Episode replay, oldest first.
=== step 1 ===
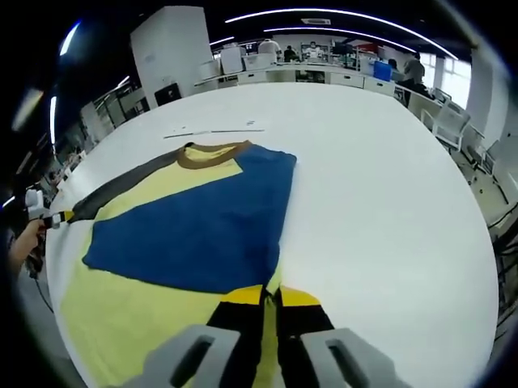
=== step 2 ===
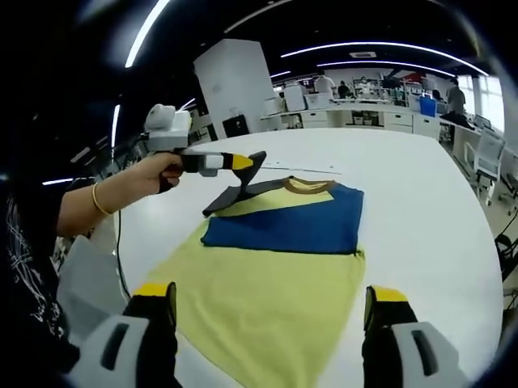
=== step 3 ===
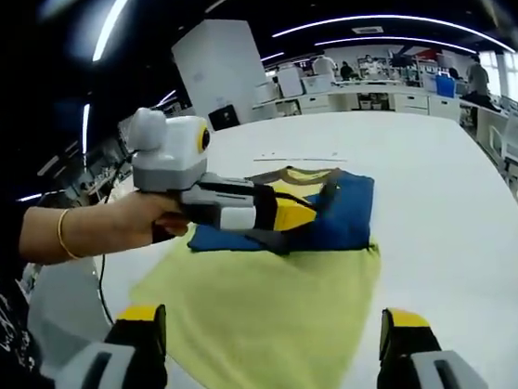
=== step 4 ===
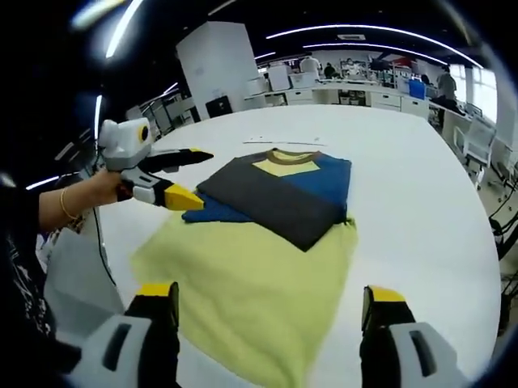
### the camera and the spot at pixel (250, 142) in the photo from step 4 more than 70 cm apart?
No

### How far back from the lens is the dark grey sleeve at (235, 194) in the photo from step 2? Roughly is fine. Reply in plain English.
Around 46 cm.

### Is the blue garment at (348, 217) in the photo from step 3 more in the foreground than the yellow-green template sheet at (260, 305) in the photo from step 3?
No

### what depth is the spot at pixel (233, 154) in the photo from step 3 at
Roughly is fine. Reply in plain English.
Somewhere near 76 cm.

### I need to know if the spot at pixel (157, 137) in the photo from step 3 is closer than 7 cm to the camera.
No

